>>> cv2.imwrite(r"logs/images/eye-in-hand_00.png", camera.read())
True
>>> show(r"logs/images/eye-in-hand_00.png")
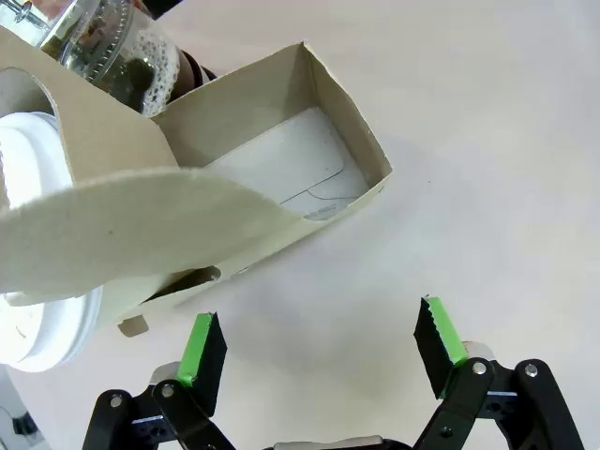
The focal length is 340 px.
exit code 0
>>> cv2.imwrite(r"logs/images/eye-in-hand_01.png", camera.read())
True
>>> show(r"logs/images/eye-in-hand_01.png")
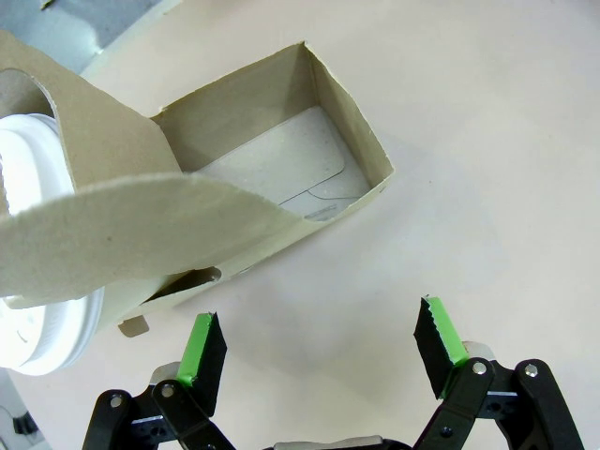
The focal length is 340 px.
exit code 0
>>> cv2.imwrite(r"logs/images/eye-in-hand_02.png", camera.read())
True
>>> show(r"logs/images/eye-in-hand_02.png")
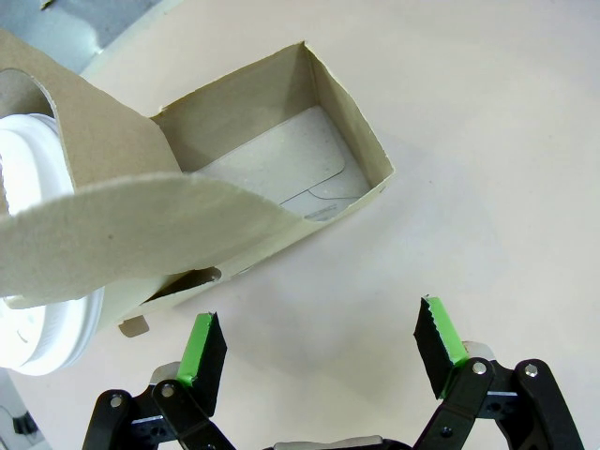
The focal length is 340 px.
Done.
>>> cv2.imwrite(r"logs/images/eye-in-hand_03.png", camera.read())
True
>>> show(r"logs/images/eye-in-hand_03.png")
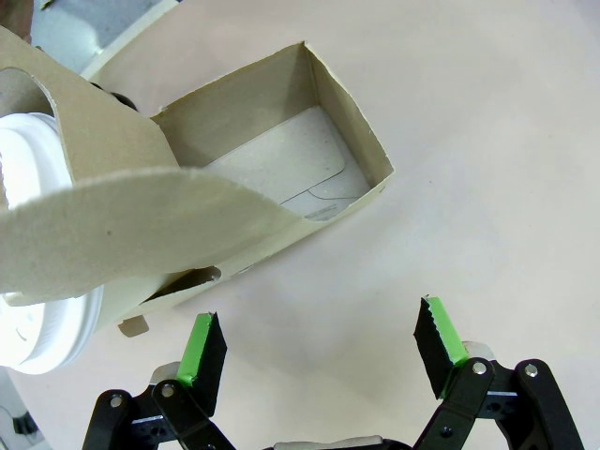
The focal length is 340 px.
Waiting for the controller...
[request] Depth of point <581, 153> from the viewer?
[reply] 8.3in.
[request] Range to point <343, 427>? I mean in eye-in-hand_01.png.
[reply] 9.0in.
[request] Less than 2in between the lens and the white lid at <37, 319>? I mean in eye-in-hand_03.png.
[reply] Nope.
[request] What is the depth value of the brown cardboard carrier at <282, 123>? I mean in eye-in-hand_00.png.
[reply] 9.8in.
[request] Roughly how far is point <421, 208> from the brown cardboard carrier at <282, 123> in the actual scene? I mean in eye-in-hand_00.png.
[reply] 4.7in.
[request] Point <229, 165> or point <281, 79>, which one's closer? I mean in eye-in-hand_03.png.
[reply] Point <281, 79>.
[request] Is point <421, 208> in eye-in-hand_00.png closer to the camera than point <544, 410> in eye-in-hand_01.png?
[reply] Nope.
